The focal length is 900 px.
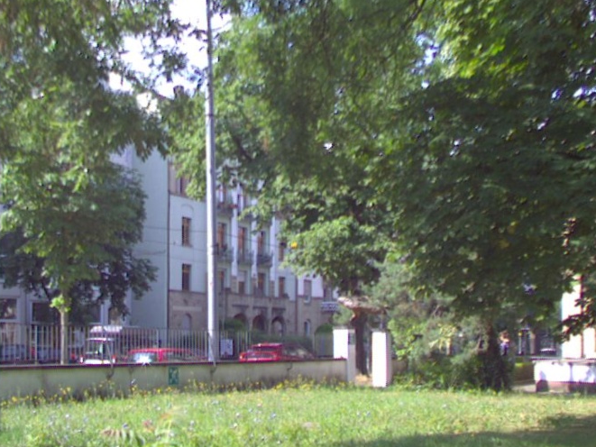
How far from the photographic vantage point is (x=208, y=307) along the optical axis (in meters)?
67.6

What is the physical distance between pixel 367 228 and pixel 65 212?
50.7 ft

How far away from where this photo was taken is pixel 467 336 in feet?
66.0

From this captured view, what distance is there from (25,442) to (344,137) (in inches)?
209

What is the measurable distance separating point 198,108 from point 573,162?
7.06 metres

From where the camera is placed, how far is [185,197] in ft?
216

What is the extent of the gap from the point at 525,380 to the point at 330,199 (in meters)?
12.5

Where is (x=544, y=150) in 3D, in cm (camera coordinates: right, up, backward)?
(277, 78, -1102)

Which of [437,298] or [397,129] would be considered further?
[437,298]

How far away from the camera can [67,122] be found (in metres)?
7.31

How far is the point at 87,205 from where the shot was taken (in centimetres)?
2170

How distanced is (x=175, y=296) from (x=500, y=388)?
44.1 metres

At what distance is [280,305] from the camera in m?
73.6

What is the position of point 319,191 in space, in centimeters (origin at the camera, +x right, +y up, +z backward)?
(68, 105, -3244)

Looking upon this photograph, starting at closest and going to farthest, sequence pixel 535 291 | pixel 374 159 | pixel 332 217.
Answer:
pixel 374 159 → pixel 535 291 → pixel 332 217

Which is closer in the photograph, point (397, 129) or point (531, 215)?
point (531, 215)

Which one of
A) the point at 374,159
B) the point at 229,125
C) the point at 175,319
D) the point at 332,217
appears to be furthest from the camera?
the point at 175,319

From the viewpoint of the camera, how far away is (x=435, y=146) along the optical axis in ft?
42.3

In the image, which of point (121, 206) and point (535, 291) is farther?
point (121, 206)

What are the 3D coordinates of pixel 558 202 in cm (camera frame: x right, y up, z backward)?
(294, 20, -1098)

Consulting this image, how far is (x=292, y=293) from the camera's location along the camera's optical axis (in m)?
79.8

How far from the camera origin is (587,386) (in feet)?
81.3

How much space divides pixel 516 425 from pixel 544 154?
476 centimetres
